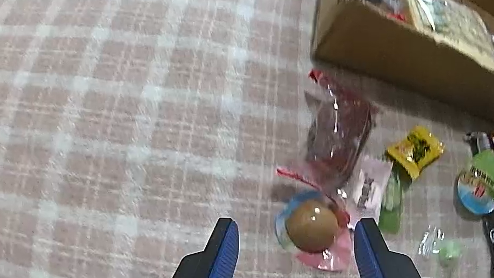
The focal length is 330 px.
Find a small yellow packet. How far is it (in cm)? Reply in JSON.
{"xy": [421, 147], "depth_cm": 21.6}
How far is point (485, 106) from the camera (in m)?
0.238
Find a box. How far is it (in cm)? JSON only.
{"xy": [356, 35], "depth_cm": 19.0}
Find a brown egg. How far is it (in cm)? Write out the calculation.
Position in the image: (312, 224)
Edge pixels: (293, 242), (332, 211)
Apparent size = sqrt((332 - 293)^2 + (242 - 211)^2) = 50 px
True size: about 2.7 cm
Depth = focal length * true size / apparent size = 330 * 2.7 / 50 = 17.8 cm
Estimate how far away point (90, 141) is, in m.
0.158
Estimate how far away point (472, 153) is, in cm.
24.4
